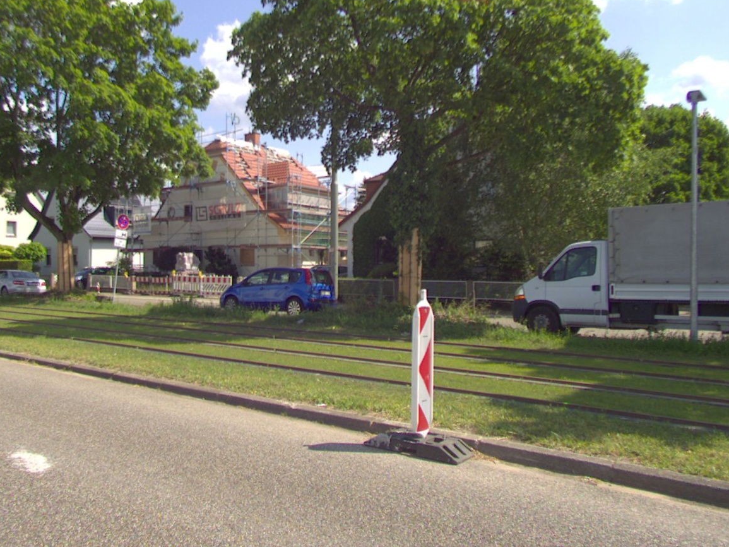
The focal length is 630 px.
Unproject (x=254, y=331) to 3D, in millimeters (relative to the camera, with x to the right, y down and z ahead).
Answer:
(-2732, 1389, 15369)

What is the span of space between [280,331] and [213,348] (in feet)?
11.5

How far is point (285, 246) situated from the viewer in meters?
35.3

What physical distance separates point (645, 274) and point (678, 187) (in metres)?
28.8

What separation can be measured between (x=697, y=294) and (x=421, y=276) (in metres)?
6.40

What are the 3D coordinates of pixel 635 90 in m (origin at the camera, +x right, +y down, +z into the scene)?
(5.62, -3.77, 14.28)

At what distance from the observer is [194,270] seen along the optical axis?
35.9 metres

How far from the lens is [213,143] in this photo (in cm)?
3815

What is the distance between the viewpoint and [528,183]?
79.3ft

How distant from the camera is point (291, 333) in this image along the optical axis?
591 inches

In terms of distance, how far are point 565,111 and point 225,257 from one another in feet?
88.0

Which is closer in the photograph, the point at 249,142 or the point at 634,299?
the point at 634,299

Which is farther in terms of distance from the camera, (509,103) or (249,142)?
(249,142)

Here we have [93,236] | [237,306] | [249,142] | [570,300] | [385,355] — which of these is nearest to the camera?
[385,355]

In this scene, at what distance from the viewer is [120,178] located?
1119 inches

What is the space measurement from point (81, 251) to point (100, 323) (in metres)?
34.5

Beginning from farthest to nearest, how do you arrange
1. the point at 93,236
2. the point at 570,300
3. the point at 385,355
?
the point at 93,236, the point at 570,300, the point at 385,355

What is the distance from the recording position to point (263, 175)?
135 feet

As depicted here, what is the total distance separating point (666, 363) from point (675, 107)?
121 ft

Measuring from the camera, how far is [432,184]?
16883 mm

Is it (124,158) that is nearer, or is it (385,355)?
(385,355)

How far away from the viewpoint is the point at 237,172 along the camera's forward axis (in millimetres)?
39076

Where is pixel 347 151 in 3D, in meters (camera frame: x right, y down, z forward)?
(-0.54, -3.51, 18.69)
